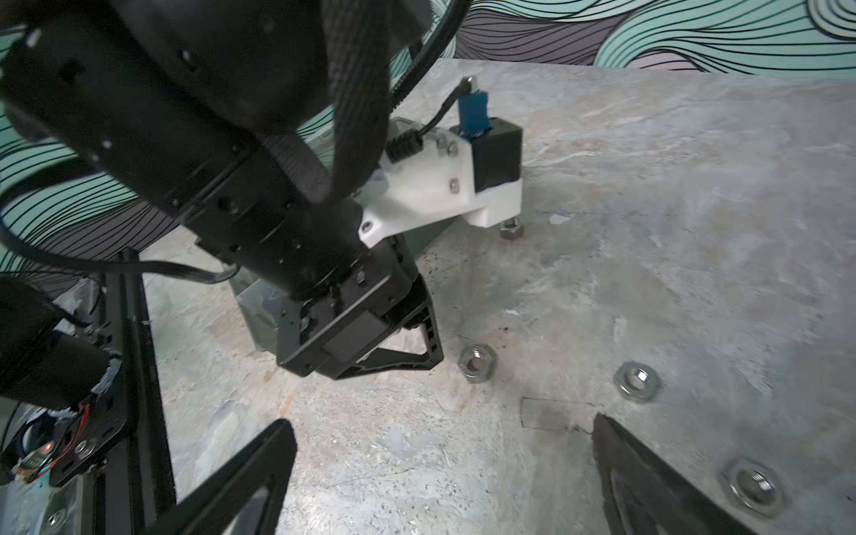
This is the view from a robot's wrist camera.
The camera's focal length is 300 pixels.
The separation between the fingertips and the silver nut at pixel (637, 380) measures 6.8 in.
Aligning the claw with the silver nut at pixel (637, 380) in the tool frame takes 5.3 in to the right and 2.7 in down.
